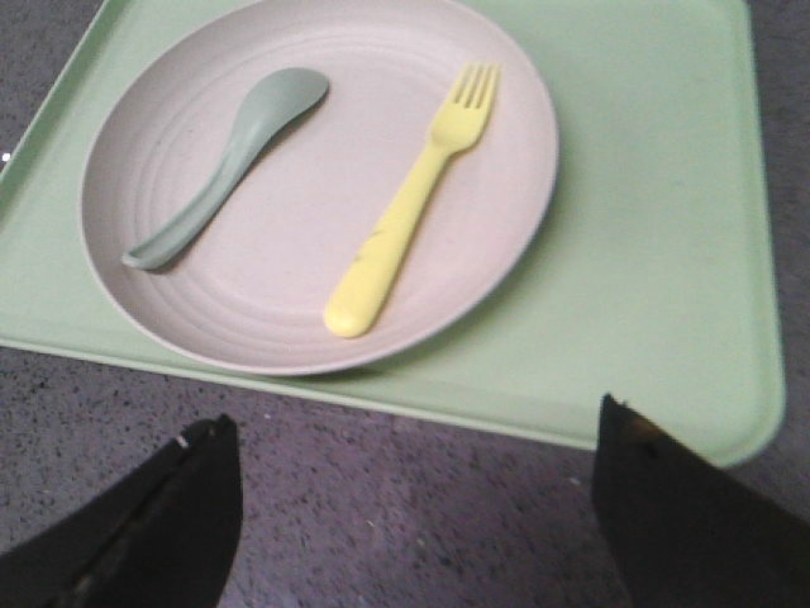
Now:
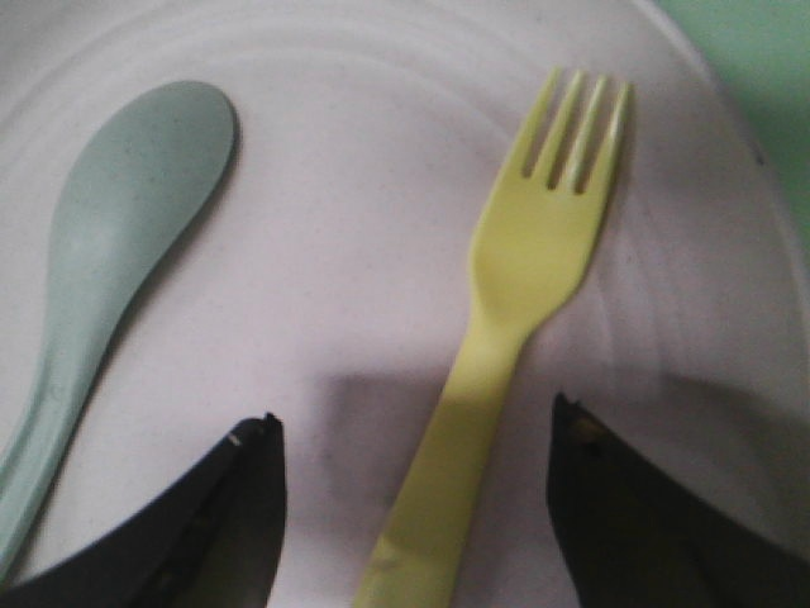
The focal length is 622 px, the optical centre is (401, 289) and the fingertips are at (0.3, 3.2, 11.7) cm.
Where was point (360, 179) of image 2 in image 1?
[382, 107]
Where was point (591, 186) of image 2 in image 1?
[483, 105]
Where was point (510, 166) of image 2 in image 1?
[449, 99]
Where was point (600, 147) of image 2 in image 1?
[486, 91]
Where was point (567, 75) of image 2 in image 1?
[474, 64]
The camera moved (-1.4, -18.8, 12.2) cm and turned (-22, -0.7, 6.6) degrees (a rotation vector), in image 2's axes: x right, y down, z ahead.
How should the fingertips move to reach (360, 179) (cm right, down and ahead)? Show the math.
Same point in image 1: (382, 107)
Lens distortion: small
Corrected for the turn = (382, 107) rotated by (22, 0.7, -6.6) degrees = (345, -197)
Shift in y = -197 − 179 = -376 px
Pixels from centre = -197 − 289 = -486 px
Depth = (focal length × move down − pixels from centre × move ahead) / shift = (622 × (-18.8) − (-486) × 12.2) / (-376) = (-11693.6 − (-5929.2)) / (-376) = -5764.4 / (-376) = 15.3 cm
Right of the camera = (x − centre x) × depth / focal length = (360 − 401) × 15.3 / 622 = -1.0 cm
Down from the camera = (y − centre y) × depth / focal length = (179 − 289) × 15.3 / 622 = -2.7 cm
Offset = (right, down, depth) − fingertips = (-1.0, -2.7, 15.3) − (0.3, 3.2, 11.7) = (-1.3, -5.9, 3.6) cm
Between the fingers? no
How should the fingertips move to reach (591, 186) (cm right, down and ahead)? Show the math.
Same point in image 1: (483, 105)
Lens distortion: small
Corrected for the turn = (483, 105) rotated by (22, 0.7, -6.6) degrees = (468, -217)
Shift in y = -217 − 186 = -403 px
Pixels from centre = -217 − 289 = -506 px
Depth = (focal length × move down − pixels from centre × move ahead) / shift = (622 × (-18.8) − (-506) × 12.2) / (-403) = (-11693.6 − (-6173.2)) / (-403) = -5520.4 / (-403) = 13.7 cm
Right of the camera = (x − centre x) × depth / focal length = (591 − 401) × 13.7 / 622 = 4.2 cm
Down from the camera = (y − centre y) × depth / focal length = (186 − 289) × 13.7 / 622 = -2.3 cm
Offset = (right, down, depth) − fingertips = (4.2, -2.3, 13.7) − (0.3, 3.2, 11.7) = (3.9, -5.5, 2.0) cm
Between the fingers? no
